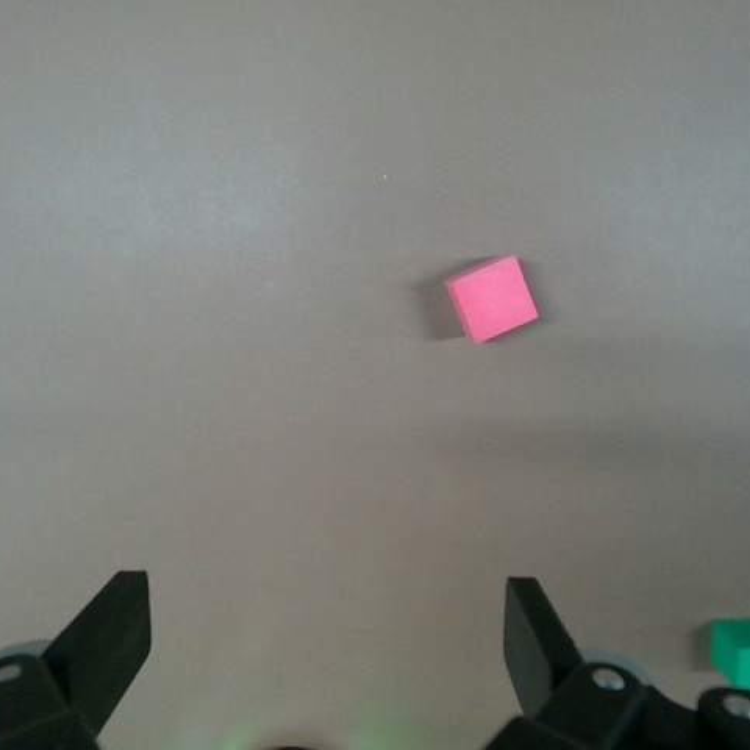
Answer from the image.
How far from the camera would you say the pink cube is in inches? Leave out the unit. 20.8
In camera terms, does the TCP go up or down to point at the pink cube? up
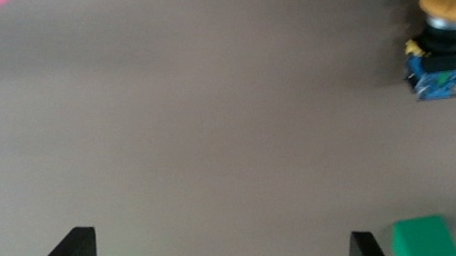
How far from the camera would you say the button is in inches? Leave out the unit. 11.6
In camera terms, does the TCP go up or down to point at the button? up
